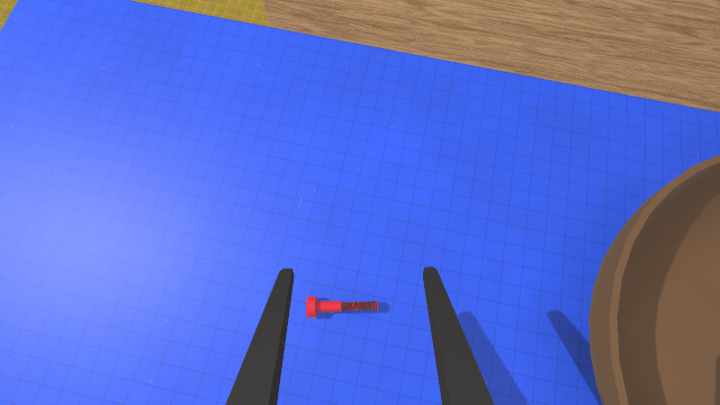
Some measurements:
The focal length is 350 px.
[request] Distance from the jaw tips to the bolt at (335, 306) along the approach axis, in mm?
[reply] 32 millimetres.
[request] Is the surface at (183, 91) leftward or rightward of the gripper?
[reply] Left.
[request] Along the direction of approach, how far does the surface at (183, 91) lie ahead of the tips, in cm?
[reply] 15.5 centimetres.
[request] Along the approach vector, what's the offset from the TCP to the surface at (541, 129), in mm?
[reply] 131 millimetres.
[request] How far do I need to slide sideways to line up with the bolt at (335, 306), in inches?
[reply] Left by 0.5 inches.
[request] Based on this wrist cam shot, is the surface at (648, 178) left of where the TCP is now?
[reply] No.
